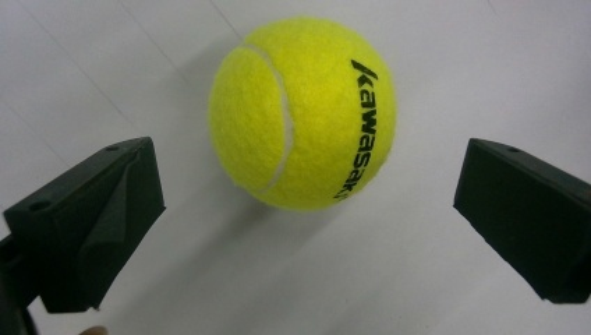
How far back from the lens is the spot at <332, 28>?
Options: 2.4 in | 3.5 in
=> 3.5 in
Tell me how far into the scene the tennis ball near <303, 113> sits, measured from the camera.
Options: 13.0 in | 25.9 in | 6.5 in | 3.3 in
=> 3.3 in
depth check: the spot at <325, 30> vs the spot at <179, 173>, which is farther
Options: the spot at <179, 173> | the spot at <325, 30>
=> the spot at <179, 173>
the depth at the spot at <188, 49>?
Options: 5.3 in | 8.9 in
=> 5.3 in
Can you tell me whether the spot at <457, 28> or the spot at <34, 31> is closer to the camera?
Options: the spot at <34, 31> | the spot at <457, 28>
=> the spot at <34, 31>
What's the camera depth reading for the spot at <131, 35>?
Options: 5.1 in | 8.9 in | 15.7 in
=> 5.1 in
